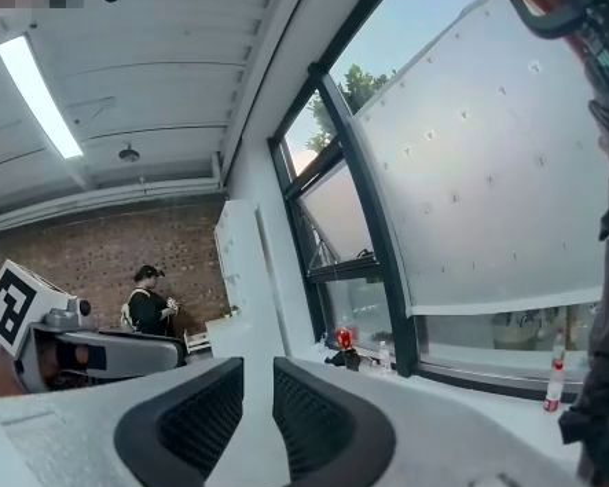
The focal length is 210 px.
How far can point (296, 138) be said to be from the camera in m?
1.93

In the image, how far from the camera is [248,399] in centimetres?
142.8

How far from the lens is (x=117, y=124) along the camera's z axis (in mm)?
1370

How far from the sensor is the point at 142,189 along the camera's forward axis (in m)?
2.05

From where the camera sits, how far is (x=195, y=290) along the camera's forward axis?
2356 mm

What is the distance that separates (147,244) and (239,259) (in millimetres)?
1512

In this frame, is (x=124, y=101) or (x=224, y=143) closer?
(x=124, y=101)

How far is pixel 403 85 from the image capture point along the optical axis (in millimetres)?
965

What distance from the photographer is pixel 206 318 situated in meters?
2.33

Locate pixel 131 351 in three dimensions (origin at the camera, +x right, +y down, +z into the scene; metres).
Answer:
(-0.122, 0.079, 0.107)

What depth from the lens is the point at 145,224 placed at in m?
2.20

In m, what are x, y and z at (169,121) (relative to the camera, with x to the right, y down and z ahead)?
(-1.322, -1.301, 1.705)

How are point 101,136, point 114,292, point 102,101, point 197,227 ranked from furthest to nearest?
point 197,227
point 114,292
point 101,136
point 102,101

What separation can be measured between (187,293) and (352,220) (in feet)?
6.92

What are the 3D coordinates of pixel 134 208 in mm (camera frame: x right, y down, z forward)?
(-2205, -502, 2159)

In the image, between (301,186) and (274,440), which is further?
(301,186)

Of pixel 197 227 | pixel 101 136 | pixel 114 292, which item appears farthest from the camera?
pixel 197 227

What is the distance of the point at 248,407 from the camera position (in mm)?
1410

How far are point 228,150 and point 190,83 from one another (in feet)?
3.11

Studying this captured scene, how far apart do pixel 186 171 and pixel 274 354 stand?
264.8cm

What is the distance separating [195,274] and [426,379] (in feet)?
8.37

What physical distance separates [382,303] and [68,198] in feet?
11.27
